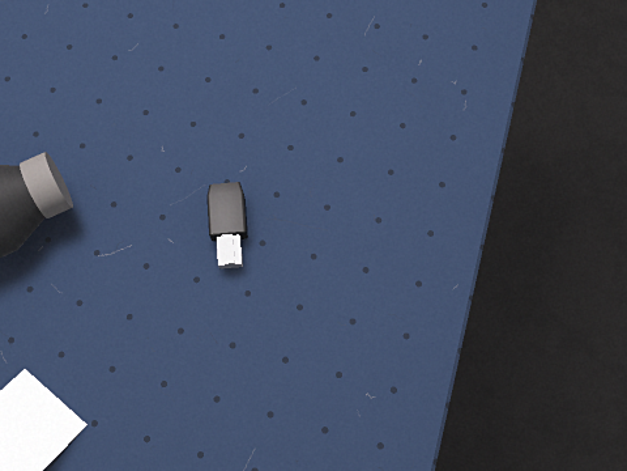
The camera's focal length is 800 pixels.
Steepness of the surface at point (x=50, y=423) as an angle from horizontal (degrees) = 20
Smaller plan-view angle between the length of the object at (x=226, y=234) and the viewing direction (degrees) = 6
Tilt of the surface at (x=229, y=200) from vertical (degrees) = 90
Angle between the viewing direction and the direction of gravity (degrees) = 16
